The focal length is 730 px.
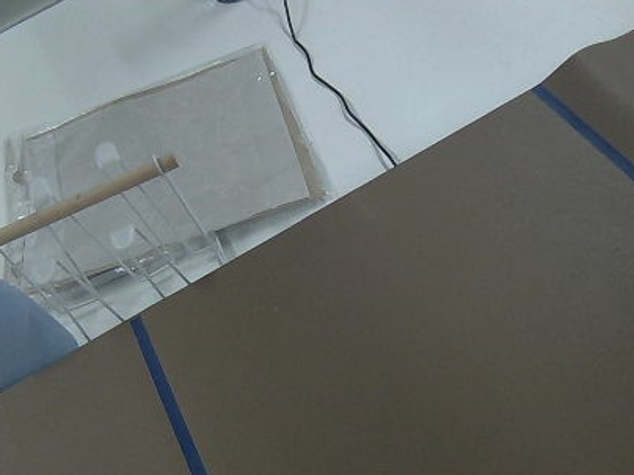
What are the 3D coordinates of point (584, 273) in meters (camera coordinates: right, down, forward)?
(0.197, 0.026, 0.530)

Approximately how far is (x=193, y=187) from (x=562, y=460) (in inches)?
19.96

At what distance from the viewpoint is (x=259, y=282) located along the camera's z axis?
0.600 metres

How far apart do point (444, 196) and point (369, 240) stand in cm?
7.2

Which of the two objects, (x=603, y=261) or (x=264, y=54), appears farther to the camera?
(x=264, y=54)

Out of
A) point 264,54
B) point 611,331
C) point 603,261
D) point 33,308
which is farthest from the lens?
point 264,54

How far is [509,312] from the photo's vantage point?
52.7 cm

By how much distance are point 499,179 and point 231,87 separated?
16.48 inches

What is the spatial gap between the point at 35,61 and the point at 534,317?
822 millimetres

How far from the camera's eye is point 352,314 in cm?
56.0

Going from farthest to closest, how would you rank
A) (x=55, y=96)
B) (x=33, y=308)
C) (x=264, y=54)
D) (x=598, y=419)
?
1. (x=55, y=96)
2. (x=264, y=54)
3. (x=33, y=308)
4. (x=598, y=419)

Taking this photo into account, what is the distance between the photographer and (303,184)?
2.551 feet

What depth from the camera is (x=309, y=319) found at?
567 millimetres

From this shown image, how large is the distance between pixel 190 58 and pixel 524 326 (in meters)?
0.623

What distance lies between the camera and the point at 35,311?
61.4cm

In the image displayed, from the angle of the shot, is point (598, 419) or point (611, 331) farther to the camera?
point (611, 331)

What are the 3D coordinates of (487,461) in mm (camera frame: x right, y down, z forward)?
(112, 148, 469)

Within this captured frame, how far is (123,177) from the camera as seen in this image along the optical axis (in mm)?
613

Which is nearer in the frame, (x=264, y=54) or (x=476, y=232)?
(x=476, y=232)

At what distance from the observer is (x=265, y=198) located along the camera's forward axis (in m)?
0.780

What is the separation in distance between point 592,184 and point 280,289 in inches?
10.30

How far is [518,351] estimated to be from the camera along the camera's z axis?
1.666ft

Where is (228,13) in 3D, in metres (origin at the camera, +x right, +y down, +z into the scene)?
(-0.118, -0.300, 1.006)
